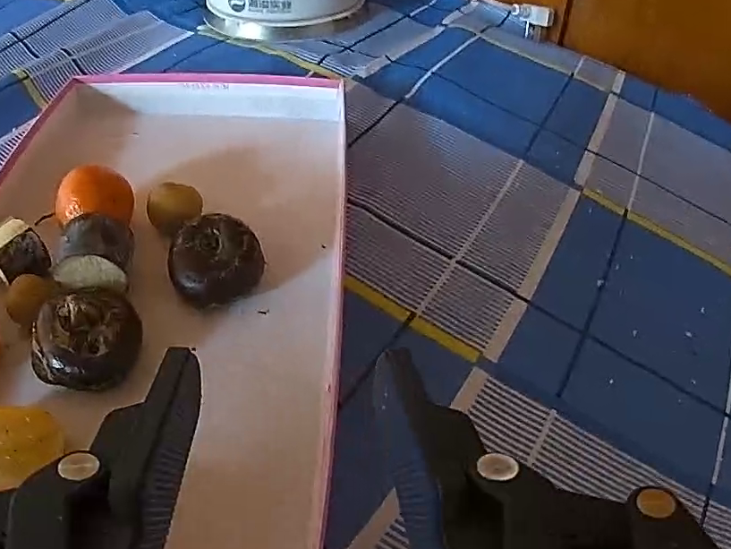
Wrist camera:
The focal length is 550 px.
Length of the straight line joining the dark round fruit located at (216,253) and the blue checked cloth located at (638,290)?
Answer: 22.9 cm.
What's nearer the camera in this picture, the tray located at (260,144) or the blue checked cloth located at (638,290)?
Answer: The blue checked cloth.
Please work out how wide the dark round fruit located at (216,253) is.
Answer: 4.3 cm.
Quick one: depth of the small matte tan ball-shaped fruit located at (171,205)?
Answer: 26.9 cm.
